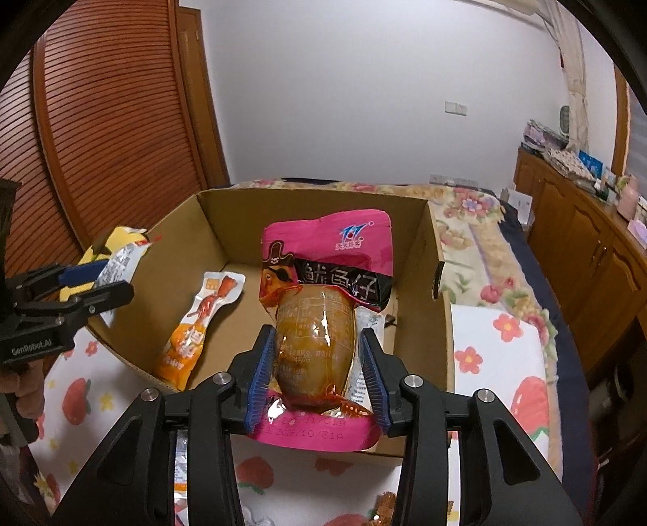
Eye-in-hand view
Compare the spot at pixel (335, 463) with the spot at pixel (114, 285): which one is closer to the camera?
=> The spot at pixel (114, 285).
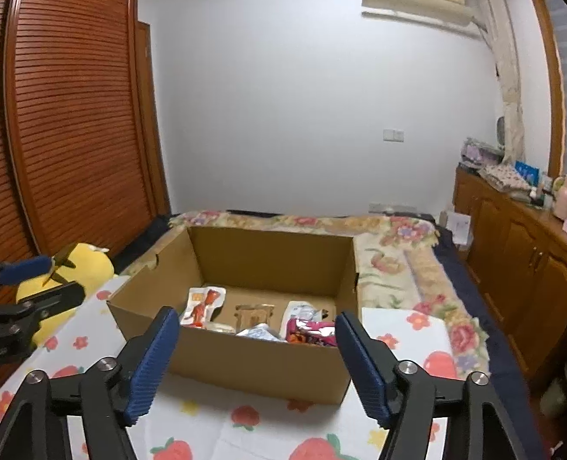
Compare the spot at pixel (248, 456) with the spot at pixel (436, 235): which one is closer to the camera?
=> The spot at pixel (248, 456).
